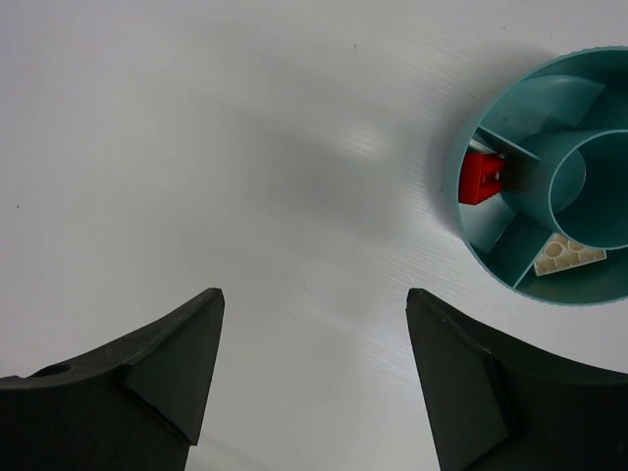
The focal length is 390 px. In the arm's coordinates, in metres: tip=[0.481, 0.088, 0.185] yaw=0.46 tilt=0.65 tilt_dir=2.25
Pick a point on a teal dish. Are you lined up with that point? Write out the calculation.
Teal dish: at (549, 93)
Where the gripper would land if it went straight down: (352, 215)
Error right in the image ≈ 0.142 m
Error up in the image ≈ 0.095 m
Image right, in the arm's axes = (cos(yaw), sin(yaw)) = (cos(0.46), sin(0.46)) = (0.896, 0.444)
Image up, in the arm's axes = (-sin(yaw), cos(yaw)) = (-0.444, 0.896)
Move = error right × image right + error up × image up = 0.142 × (0.896, 0.444) + 0.095 × (-0.444, 0.896) = (0.085, 0.148) m
Goal = tip + move = (0.481, 0.088) + (0.085, 0.148) = (0.566, 0.236) m
Length of the move = √(0.085² + 0.148²) = 0.171 m
Lined up (within 0.02 m)? 0.171 ≥ 0.02, so no
